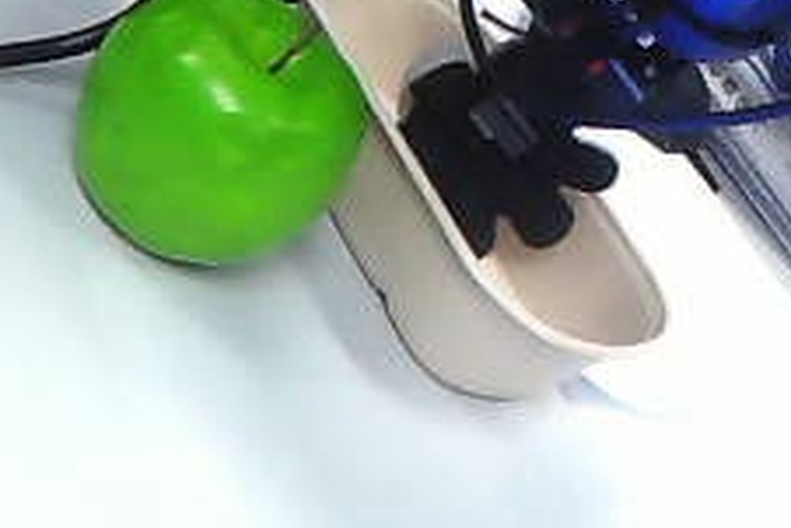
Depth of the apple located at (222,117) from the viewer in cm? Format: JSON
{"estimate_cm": 43.2}
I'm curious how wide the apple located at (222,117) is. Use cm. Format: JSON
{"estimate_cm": 8.1}
